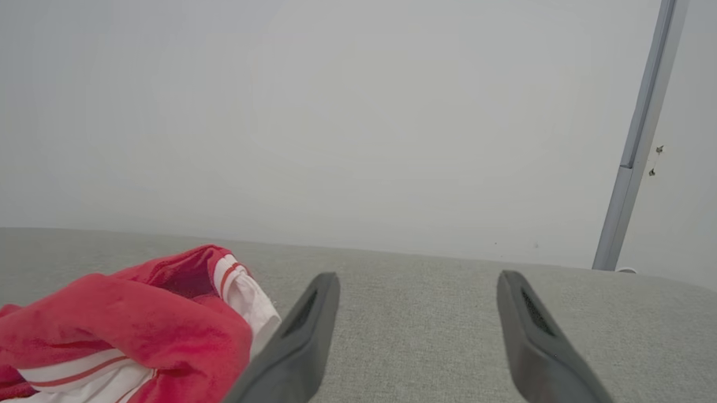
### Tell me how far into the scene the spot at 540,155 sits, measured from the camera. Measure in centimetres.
57

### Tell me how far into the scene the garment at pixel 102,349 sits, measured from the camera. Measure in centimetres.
25

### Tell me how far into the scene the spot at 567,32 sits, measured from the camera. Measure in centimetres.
51

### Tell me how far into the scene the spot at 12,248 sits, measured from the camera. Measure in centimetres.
53

